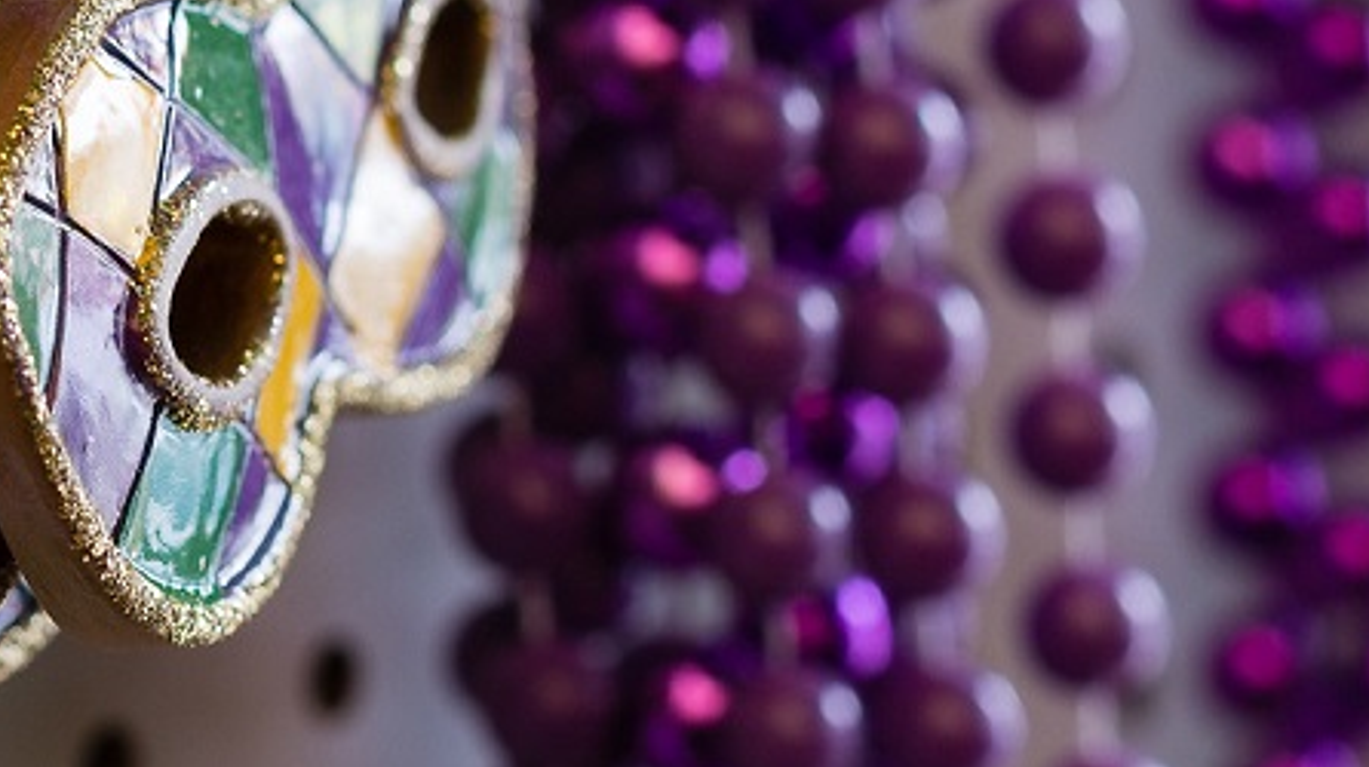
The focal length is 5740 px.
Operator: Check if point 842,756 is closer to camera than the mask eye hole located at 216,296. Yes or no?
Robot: no
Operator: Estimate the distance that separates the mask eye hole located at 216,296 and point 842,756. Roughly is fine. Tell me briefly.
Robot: It comes to 12 centimeters.
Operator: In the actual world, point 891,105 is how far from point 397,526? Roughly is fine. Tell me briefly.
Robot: 7 centimeters
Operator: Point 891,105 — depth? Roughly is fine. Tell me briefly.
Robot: That's 49 centimeters.
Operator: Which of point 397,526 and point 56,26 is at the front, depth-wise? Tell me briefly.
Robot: Looks like point 56,26.
